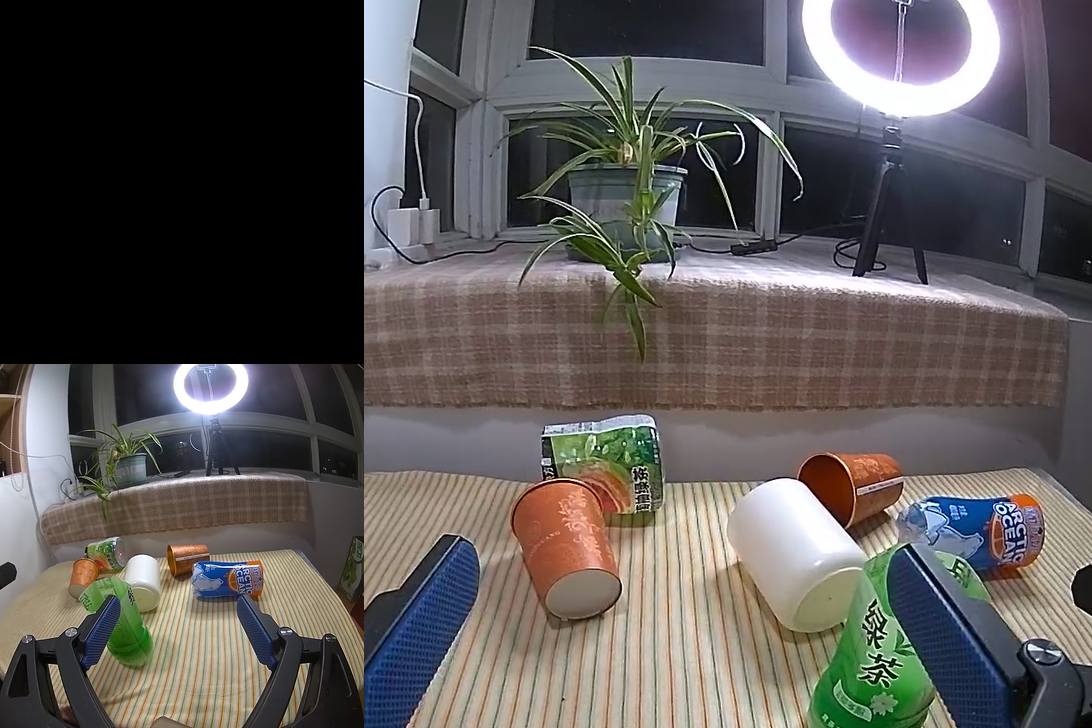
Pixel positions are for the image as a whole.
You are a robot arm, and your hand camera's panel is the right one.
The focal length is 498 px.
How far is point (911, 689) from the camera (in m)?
0.180
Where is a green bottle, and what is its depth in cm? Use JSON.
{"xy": [874, 688], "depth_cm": 18.6}
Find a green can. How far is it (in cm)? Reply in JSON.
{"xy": [605, 461], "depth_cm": 38.8}
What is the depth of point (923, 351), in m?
0.500
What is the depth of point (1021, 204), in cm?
119.7
